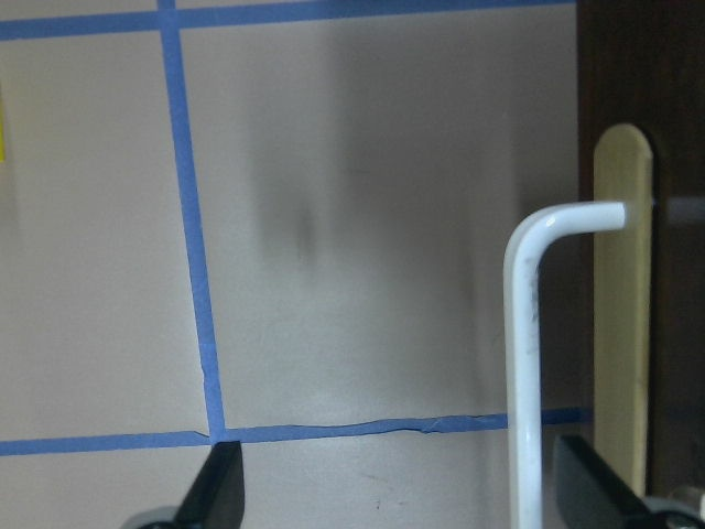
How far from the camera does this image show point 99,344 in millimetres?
317

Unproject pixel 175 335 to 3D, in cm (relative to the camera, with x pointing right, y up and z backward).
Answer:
(-11.4, -4.4, -31.6)

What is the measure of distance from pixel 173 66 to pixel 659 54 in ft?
0.767

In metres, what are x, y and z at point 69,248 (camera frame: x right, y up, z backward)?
(-0.172, 0.009, -0.304)

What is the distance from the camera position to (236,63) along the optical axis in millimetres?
282

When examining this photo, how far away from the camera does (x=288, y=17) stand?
0.911 feet

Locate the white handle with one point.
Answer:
[524, 364]

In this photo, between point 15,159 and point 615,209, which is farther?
point 15,159

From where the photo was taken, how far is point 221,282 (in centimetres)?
31.0

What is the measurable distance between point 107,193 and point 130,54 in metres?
0.078

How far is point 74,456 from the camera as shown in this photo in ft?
1.093

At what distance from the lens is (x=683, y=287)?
17.5 centimetres

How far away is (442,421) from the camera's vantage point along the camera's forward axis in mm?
330

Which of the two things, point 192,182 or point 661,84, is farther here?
point 192,182

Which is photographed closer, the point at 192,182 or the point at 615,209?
the point at 615,209

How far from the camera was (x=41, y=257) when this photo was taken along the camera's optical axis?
304 millimetres

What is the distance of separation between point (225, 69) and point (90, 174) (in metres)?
0.098

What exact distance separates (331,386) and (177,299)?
108mm
